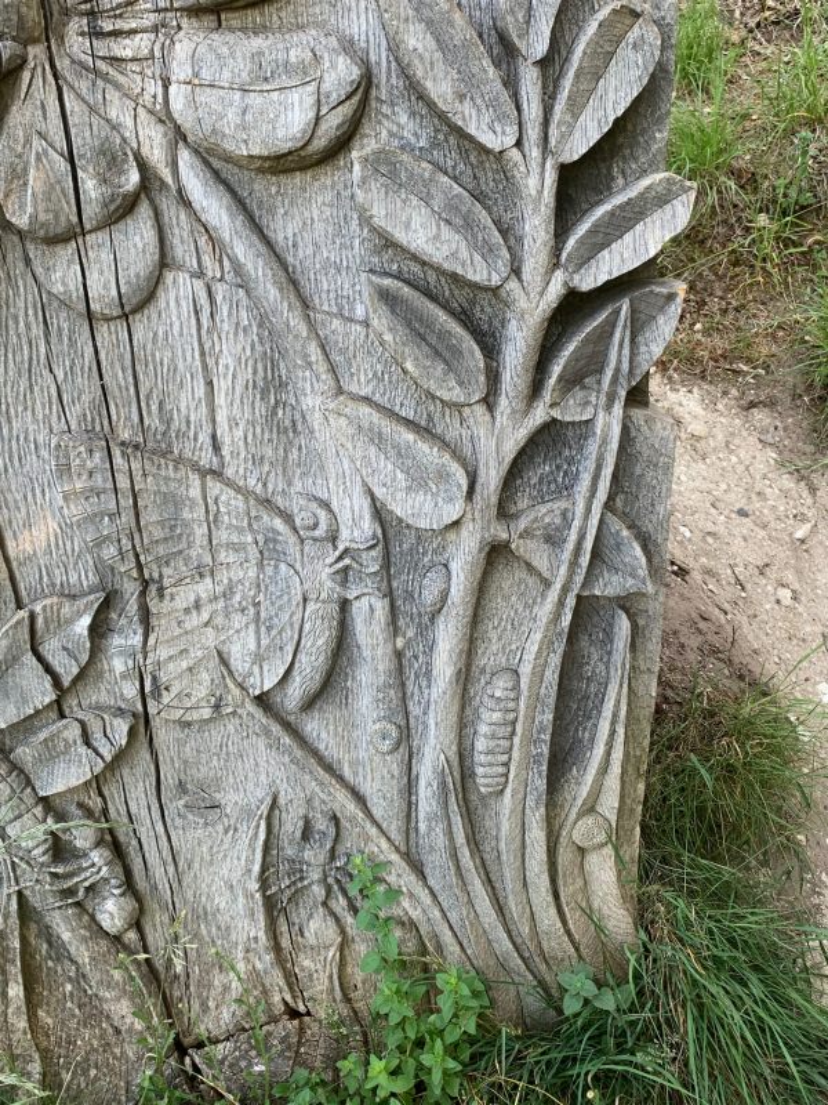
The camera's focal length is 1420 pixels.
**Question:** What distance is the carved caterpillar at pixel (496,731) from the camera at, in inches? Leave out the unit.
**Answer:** 51.6

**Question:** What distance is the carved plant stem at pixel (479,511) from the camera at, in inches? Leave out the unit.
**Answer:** 48.7

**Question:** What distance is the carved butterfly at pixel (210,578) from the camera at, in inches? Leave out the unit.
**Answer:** 49.8

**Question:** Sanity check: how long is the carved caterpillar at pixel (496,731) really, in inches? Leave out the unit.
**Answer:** 4.6

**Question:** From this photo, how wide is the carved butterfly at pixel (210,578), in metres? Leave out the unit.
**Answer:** 0.230

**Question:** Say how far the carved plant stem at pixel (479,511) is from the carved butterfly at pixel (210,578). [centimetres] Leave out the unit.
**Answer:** 24.7

